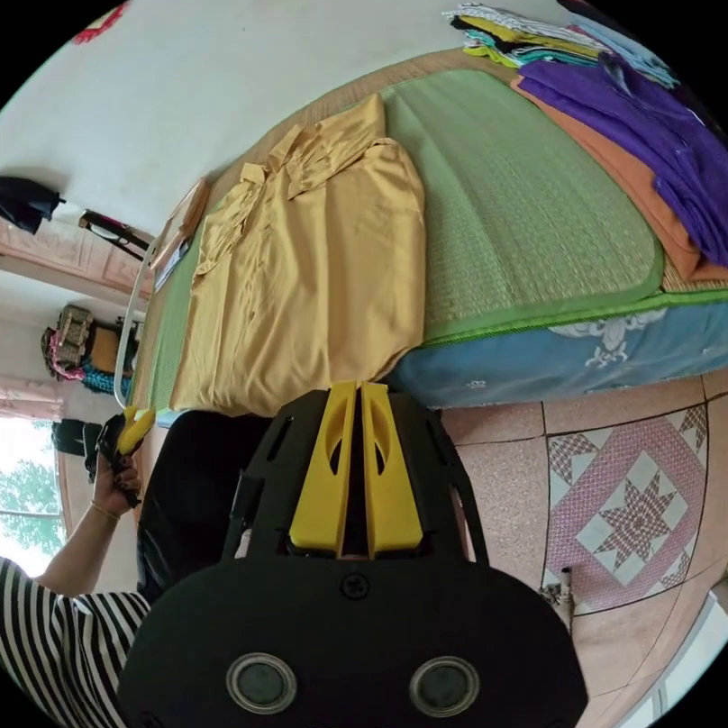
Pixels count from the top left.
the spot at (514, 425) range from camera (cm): 69.6
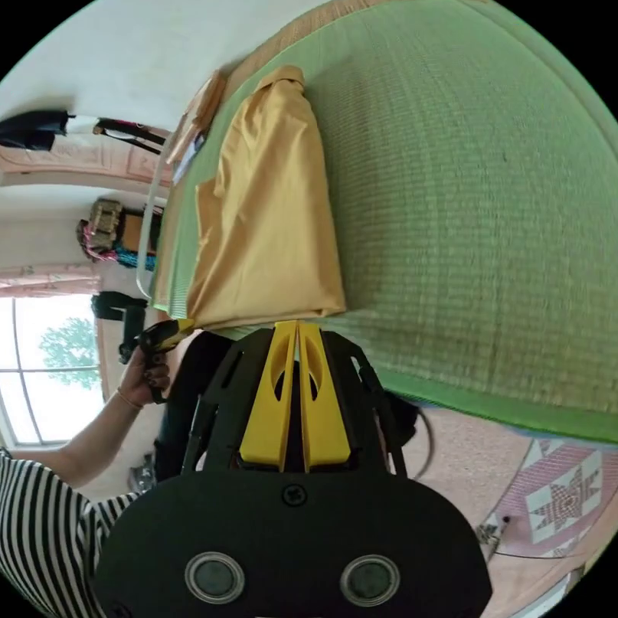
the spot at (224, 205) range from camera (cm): 42.4
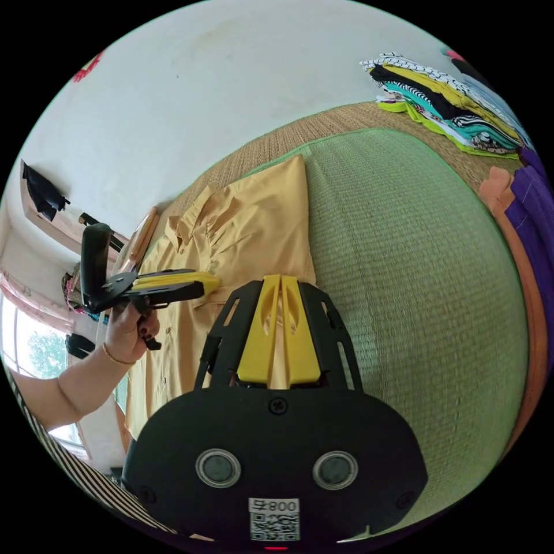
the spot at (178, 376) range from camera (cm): 23.7
